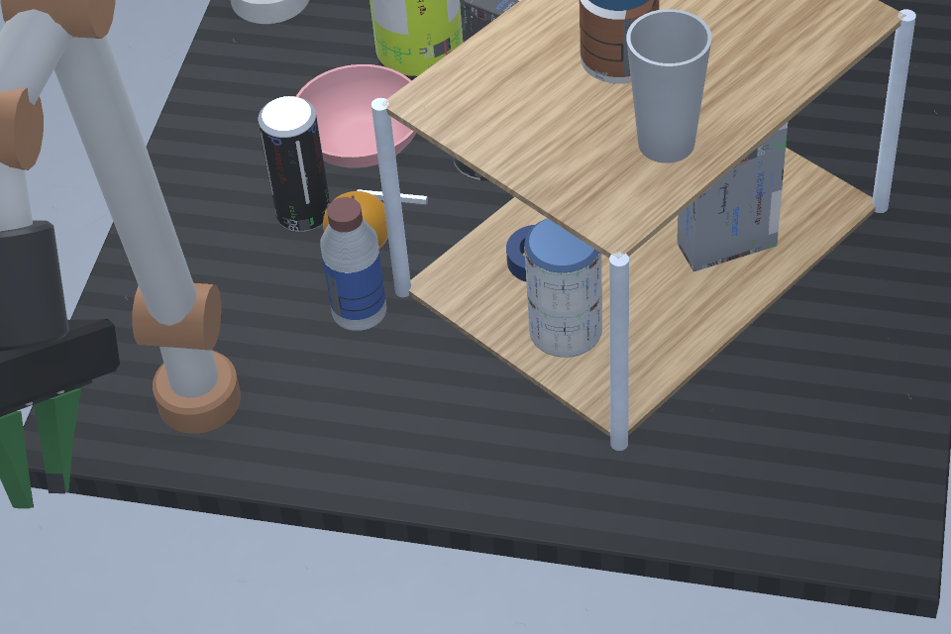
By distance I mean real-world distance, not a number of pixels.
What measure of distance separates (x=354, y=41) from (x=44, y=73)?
2.544ft

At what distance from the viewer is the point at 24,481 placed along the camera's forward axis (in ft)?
4.54

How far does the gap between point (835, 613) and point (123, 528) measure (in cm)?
100.1

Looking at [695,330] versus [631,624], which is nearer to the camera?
[695,330]

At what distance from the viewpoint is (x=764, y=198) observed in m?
1.82

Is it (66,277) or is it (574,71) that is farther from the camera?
(66,277)

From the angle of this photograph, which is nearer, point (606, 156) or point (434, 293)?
point (606, 156)

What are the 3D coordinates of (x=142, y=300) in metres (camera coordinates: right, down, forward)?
(-0.278, -0.014, 1.691)

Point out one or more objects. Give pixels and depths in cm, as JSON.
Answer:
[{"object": "bottle", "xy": [353, 266], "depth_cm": 178.4}, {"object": "cup", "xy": [668, 80], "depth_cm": 155.4}]

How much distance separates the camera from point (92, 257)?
321.8cm

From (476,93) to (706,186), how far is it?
0.22 m

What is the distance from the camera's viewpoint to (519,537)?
169.3 cm

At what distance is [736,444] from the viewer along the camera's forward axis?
1.74m

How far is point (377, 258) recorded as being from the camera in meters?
1.80

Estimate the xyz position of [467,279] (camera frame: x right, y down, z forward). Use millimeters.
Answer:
(-8, -34, 1874)

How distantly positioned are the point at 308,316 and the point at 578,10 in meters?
0.38

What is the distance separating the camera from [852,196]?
191.6 centimetres

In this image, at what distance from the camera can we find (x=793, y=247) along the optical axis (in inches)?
73.95
